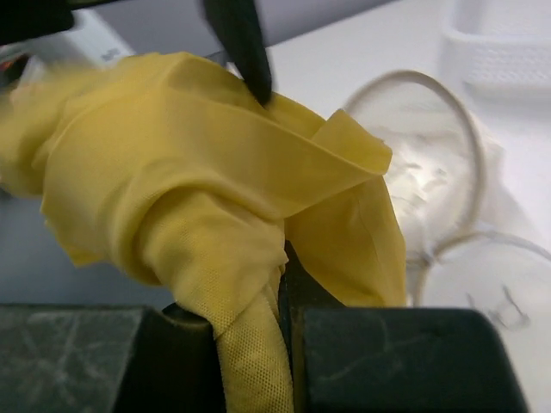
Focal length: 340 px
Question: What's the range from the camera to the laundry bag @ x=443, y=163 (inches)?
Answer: approx. 14.2 in

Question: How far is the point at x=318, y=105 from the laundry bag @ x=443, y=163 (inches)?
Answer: approx. 10.3 in

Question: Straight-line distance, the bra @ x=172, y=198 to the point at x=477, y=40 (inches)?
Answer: approx. 17.4 in

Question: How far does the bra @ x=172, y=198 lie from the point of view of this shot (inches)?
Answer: approx. 3.4 in

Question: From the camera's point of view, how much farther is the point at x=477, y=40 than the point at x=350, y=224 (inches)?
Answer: approx. 9.6 in

